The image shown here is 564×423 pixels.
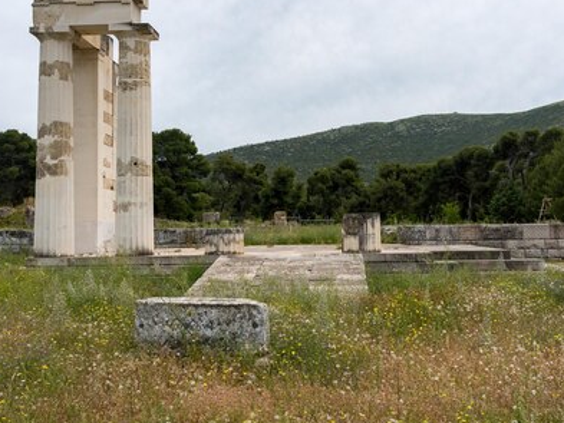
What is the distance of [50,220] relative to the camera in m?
14.6

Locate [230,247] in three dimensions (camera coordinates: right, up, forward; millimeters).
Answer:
(-1082, -751, 14157)

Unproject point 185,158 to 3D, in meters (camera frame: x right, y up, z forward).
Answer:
(-7.03, 3.90, 49.15)

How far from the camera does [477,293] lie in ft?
32.0

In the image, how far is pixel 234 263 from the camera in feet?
42.4

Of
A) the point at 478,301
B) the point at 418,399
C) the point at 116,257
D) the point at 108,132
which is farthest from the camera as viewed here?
the point at 108,132

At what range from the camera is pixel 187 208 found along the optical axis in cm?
4770

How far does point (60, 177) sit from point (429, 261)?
8055 millimetres

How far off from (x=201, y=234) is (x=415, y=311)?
11171 mm

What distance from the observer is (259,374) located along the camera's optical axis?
6.36 meters

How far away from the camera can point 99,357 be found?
6.71 meters

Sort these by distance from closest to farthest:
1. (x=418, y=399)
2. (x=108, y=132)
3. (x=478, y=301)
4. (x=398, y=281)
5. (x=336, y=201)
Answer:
(x=418, y=399)
(x=478, y=301)
(x=398, y=281)
(x=108, y=132)
(x=336, y=201)

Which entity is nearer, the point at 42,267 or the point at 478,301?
the point at 478,301

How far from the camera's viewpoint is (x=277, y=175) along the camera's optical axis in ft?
188

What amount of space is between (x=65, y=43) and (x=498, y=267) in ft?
34.1

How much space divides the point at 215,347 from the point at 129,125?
8.72m

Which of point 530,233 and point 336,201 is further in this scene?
point 336,201

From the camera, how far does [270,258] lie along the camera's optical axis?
13459 mm

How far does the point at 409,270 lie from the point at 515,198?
3777 centimetres

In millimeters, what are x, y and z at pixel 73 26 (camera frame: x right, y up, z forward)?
(-4508, 4018, 14530)

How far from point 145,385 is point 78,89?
1164cm

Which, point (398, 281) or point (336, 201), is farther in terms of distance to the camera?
point (336, 201)

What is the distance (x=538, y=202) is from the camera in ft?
148
